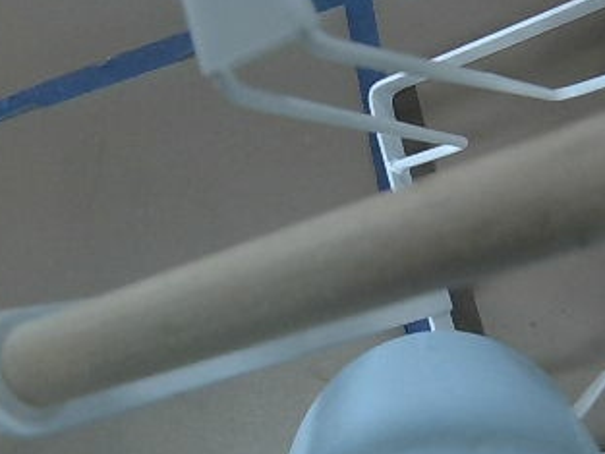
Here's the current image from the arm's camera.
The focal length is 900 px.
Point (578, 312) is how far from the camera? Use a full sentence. The estimated depth of point (578, 312) from the camera is 10.4 in.
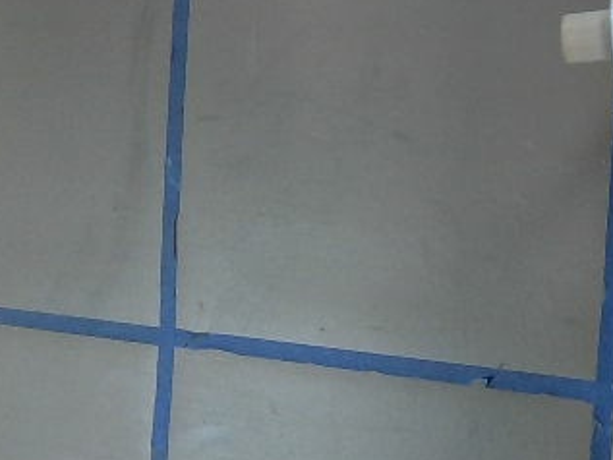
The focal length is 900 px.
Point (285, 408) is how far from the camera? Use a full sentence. The estimated depth of point (285, 408) from the camera is 18.8 in.
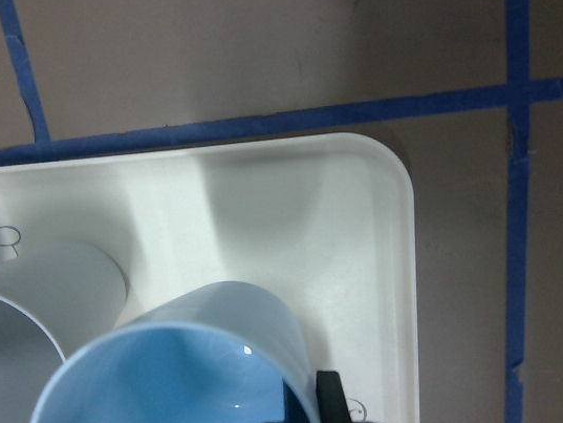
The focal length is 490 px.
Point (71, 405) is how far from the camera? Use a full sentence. The estimated depth of point (71, 405) from the camera is 5.8 in.
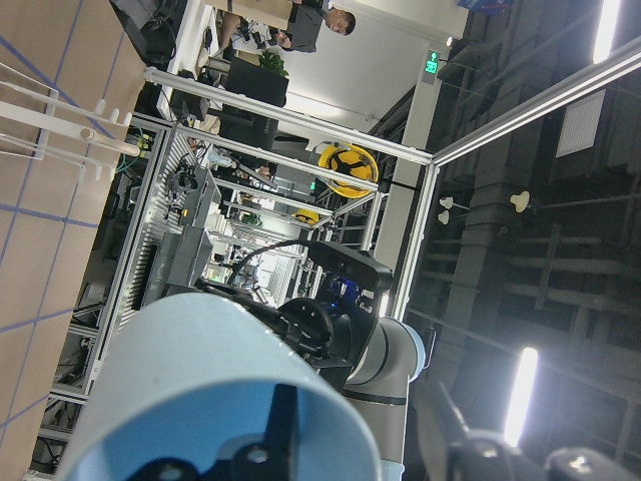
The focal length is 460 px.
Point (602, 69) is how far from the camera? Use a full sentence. The estimated depth of point (602, 69) from the camera is 31.4 in.
